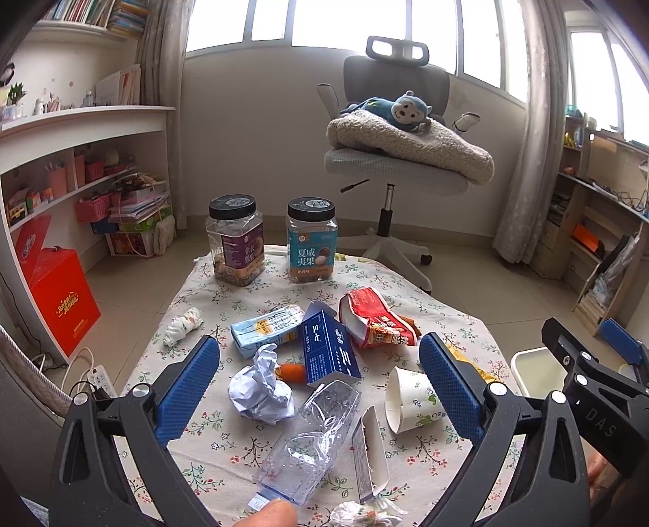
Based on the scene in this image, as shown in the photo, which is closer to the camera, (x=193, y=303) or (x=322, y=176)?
(x=193, y=303)

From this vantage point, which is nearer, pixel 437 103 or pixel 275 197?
pixel 437 103

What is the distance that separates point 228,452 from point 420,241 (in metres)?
1.48

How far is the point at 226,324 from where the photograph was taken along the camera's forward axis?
403 millimetres

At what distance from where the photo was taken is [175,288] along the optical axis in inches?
35.19

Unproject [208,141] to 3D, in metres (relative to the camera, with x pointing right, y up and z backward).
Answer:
(-0.597, 0.685, -1.131)

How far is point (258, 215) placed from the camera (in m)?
0.49

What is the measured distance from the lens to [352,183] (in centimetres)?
130.0

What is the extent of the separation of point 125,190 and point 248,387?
1.17 meters

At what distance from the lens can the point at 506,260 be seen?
4.060 ft

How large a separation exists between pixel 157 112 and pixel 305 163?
0.83m

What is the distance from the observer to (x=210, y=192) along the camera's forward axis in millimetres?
1282

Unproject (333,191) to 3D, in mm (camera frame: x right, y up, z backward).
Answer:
(75, 420, -1327)

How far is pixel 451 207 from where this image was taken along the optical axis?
1365 mm

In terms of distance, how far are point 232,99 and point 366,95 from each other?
681mm

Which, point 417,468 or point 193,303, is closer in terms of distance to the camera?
point 417,468

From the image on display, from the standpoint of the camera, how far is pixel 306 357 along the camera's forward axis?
31.2 centimetres
